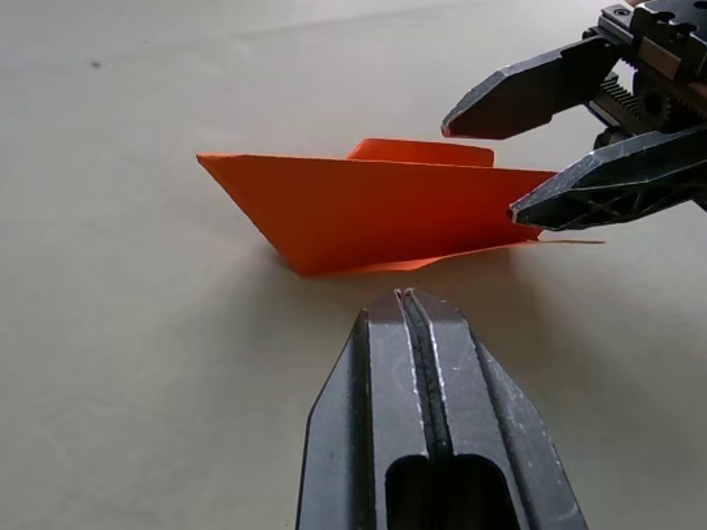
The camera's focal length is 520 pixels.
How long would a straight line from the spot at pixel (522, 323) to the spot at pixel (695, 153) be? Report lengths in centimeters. 8.5 centimetres
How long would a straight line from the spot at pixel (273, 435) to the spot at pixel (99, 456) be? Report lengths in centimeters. 4.3 centimetres
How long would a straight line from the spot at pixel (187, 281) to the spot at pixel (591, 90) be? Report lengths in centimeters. 17.3 centimetres
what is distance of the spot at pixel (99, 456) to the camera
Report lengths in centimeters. 12.3 centimetres
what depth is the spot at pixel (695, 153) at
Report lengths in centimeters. 15.6 centimetres
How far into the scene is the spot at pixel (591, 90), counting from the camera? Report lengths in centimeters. 20.8 centimetres
